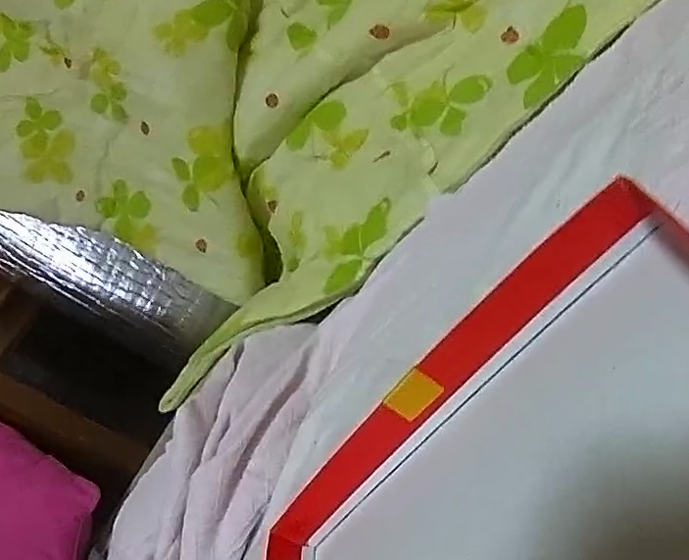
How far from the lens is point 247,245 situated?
0.83 m

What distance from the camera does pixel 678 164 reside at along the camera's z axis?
0.814 ft

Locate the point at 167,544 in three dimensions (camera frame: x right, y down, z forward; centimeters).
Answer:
(-18.4, 24.5, 53.6)

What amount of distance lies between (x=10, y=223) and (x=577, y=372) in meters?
1.03

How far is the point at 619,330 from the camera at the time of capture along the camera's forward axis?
0.664ft

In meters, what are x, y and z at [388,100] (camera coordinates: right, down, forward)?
(0.039, -0.198, 0.639)

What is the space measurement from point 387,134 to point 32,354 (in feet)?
2.38

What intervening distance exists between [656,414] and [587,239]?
0.284 feet

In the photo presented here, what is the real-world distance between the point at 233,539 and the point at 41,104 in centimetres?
69.5

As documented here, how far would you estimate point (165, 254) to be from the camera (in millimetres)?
858

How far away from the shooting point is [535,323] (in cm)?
24.5

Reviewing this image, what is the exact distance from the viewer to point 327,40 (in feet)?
2.19

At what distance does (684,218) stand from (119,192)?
2.613 ft

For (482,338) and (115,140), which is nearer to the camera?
(482,338)

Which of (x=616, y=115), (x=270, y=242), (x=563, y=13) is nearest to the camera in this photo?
(x=616, y=115)

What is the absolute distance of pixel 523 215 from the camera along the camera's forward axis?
349 millimetres

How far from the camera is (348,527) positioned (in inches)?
11.53

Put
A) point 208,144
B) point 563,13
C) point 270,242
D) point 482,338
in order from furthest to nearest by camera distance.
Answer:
point 270,242, point 208,144, point 563,13, point 482,338

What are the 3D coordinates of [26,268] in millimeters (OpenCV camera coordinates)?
(-577, -63, 997)

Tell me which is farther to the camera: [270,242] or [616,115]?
[270,242]

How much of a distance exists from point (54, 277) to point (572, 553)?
3.417 feet

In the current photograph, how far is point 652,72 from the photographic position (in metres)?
0.33

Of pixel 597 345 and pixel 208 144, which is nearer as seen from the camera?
pixel 597 345
